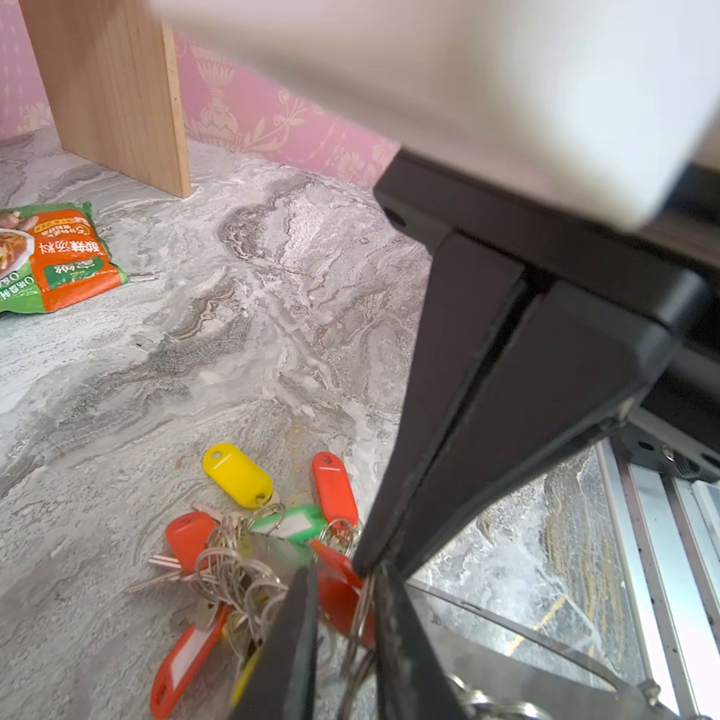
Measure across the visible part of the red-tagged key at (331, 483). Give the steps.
Real size ≈ 4.0 cm
Edges: (322, 452), (342, 519)
Size in the image = √((342 - 322)² + (519 - 452)²) = 70 px
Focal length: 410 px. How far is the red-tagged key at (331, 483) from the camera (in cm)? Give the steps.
Distance = focal length · real size / size in the image = 410 · 4.0 / 70 = 23.4 cm
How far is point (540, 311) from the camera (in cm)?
7.5
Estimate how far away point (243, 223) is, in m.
0.451
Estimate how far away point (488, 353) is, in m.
0.085
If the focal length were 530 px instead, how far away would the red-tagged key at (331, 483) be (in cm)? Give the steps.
Distance = focal length · real size / size in the image = 530 · 4.0 / 70 = 30.3 cm
